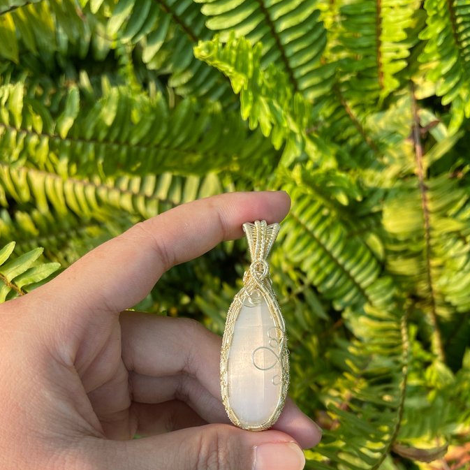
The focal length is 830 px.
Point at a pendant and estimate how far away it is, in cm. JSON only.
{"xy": [254, 342], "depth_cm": 24.6}
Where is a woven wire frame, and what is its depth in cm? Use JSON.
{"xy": [269, 297], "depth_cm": 25.3}
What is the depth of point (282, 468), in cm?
24.1
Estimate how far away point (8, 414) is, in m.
0.220
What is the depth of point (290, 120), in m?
0.265
